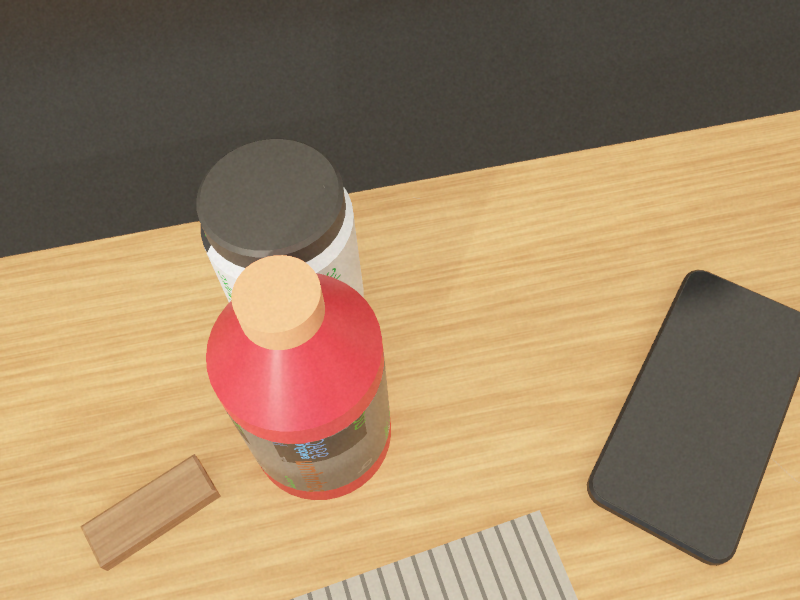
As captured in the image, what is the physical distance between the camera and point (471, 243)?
0.43m

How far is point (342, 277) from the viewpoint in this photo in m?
0.35

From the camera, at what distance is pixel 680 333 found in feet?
1.27

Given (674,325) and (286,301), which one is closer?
(286,301)

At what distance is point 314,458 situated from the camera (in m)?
0.30

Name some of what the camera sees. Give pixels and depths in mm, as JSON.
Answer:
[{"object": "block", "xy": [149, 512], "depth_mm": 346}, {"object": "phone", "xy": [702, 418], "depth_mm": 365}]

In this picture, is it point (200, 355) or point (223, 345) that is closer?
point (223, 345)

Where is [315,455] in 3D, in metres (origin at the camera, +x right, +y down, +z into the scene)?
(-0.033, 0.061, 0.301)

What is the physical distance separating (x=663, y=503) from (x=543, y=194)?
0.18 meters

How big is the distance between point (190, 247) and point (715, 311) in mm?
285

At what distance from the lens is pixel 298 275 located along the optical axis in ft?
0.85

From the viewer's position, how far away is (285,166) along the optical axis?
335mm

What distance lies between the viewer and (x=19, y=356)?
0.40 meters

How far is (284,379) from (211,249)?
0.10 m

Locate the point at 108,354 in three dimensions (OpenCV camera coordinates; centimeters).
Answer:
(-15.2, 2.8, 39.9)

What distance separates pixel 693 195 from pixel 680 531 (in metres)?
0.20

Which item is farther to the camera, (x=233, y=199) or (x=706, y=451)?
(x=706, y=451)

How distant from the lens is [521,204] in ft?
1.44
